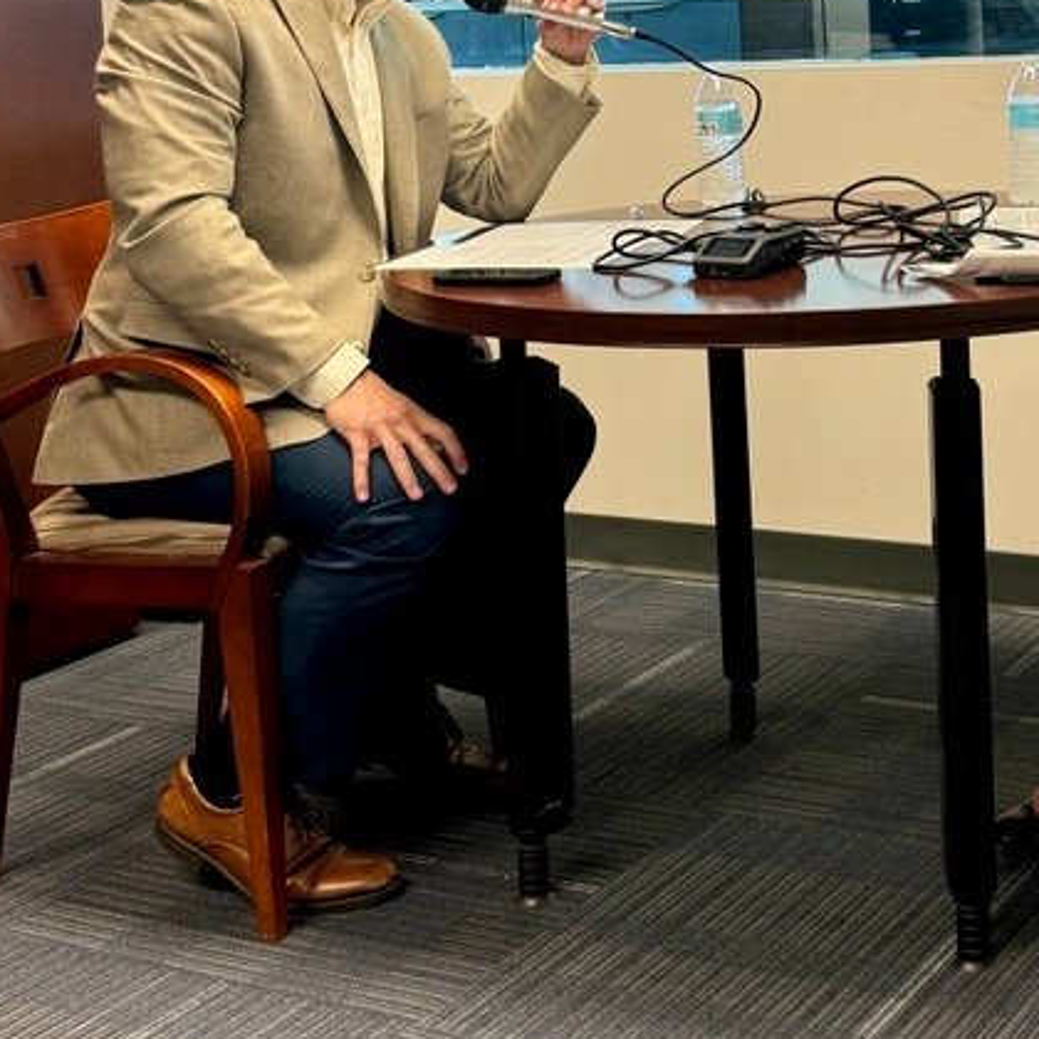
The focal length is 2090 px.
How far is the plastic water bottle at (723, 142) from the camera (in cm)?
330.1
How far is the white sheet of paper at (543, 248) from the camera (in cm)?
259.6
